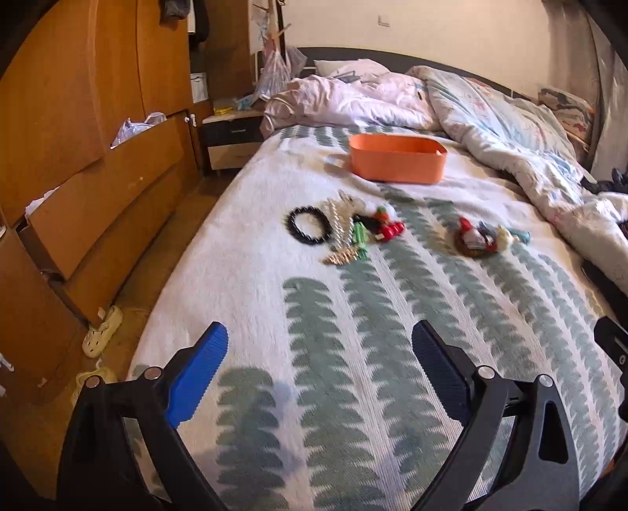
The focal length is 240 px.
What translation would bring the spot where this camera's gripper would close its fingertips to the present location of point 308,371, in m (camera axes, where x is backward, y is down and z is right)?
(-0.047, 0.057, -0.005)

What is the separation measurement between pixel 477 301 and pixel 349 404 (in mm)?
179

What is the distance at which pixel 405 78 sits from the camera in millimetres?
892

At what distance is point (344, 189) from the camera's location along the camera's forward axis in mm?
420

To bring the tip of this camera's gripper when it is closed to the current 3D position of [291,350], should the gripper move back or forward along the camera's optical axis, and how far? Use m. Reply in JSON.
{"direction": "forward", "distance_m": 0.062}

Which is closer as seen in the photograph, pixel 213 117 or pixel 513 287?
pixel 513 287

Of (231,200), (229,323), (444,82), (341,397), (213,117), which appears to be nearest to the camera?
(341,397)

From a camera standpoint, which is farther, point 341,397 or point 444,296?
point 444,296

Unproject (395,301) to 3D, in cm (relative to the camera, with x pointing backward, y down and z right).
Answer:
(-23.8, 4.7, 8.3)

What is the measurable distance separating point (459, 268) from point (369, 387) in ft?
0.624

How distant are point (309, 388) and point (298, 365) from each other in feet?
0.073

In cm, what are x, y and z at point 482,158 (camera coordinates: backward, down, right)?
(-58.2, -30.6, 52.3)

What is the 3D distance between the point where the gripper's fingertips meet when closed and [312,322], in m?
0.089

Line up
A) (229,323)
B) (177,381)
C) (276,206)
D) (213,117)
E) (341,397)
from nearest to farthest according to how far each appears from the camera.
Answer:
(177,381) → (341,397) → (229,323) → (276,206) → (213,117)

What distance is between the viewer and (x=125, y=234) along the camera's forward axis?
688 millimetres

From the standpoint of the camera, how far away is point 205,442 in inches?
4.87

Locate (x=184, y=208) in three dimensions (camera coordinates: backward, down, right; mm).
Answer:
(-1248, -278, -761)

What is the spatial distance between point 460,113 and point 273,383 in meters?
1.106

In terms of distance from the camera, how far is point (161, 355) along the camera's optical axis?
193mm

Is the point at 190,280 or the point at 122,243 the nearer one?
the point at 190,280

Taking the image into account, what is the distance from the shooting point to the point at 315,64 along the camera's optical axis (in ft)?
3.800

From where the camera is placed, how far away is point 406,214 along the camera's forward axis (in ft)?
1.216

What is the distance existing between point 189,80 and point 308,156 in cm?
123.4

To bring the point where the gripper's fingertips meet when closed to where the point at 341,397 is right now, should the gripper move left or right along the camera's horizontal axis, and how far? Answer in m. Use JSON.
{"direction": "right", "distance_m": 0.021}

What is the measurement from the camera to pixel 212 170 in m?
1.542

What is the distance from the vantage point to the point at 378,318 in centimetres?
22.2
